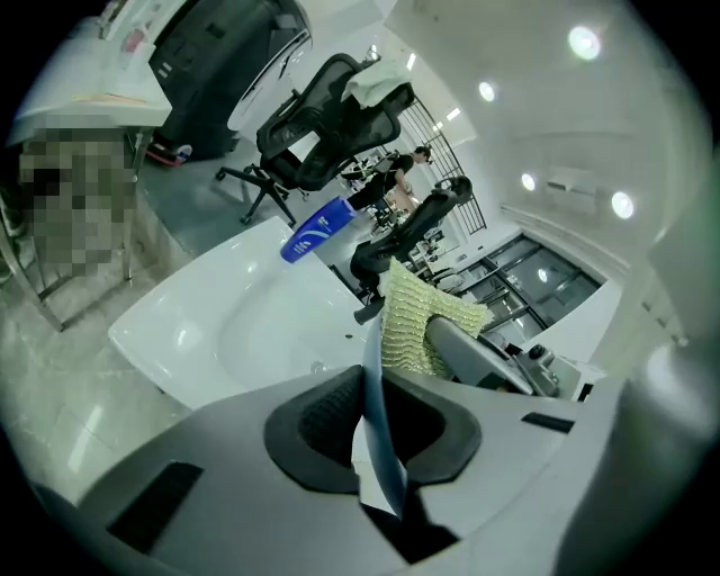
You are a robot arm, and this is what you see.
The 3D distance between the spot at pixel (x=413, y=315) and the spot at pixel (x=425, y=169) comes to 233.7 in.
Between the spot at pixel (x=396, y=250) and the spot at pixel (x=215, y=329), the object deeper in the scene is the spot at pixel (x=396, y=250).
In this image, the depth of the spot at pixel (x=425, y=169) is roughly 175.4 in.
The spot at pixel (x=331, y=135) appears at a camera distance of 27.0 in.
The range from the camera to the spot at pixel (x=413, y=315) is 5.2 in.
From the viewpoint of this photo, the spot at pixel (x=455, y=361) is 4.7 in away.
The camera is separated from the spot at pixel (x=449, y=159) by 172.0 in.
The spot at pixel (x=396, y=250) and the spot at pixel (x=455, y=361) are 32.2 in apart.
